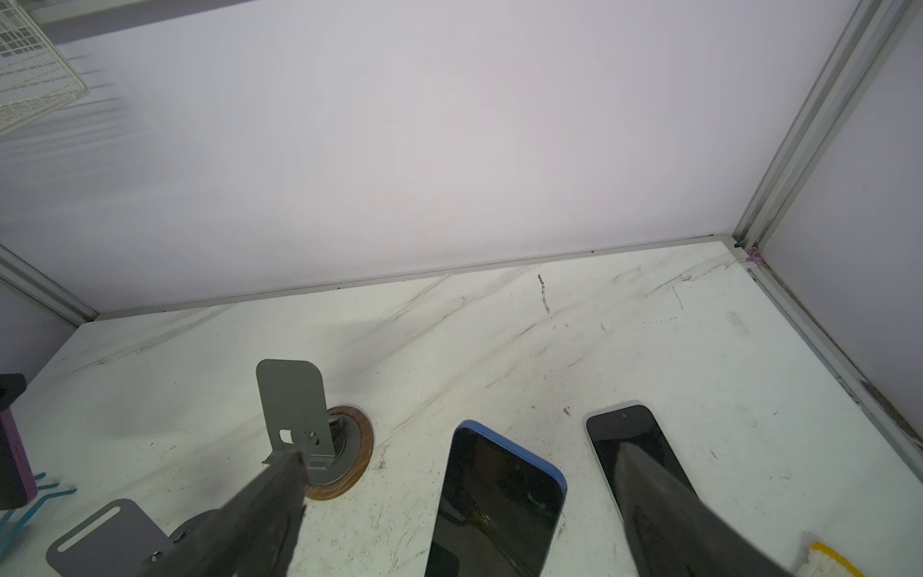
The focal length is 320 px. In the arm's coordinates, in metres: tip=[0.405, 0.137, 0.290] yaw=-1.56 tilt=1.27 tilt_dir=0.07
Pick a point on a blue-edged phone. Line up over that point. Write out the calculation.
Blue-edged phone: pixel (499, 499)
Spot straight below the gripper: (501, 555)
Offset right in the picture ~ 0.003 m
Offset up in the picture ~ 0.021 m
Picture right, in the arm's axes = (cos(yaw), sin(yaw)) = (cos(-1.56), sin(-1.56)) = (0.011, -1.000)
Picture up, in the arm's axes = (-sin(yaw), cos(yaw)) = (1.000, 0.011)
Move = offset right * picture right + offset up * picture up = 0.003 * (0.011, -1.000) + 0.021 * (1.000, 0.011) = (0.021, -0.003) m
Target = tip + move = (0.405, 0.137) + (0.021, -0.003) = (0.426, 0.134) m
Length of the move = sqrt(0.021**2 + (-0.003)**2) = 0.021 m
Lined up before the move (within 0.02 m)? 0.021 >= 0.02, so no
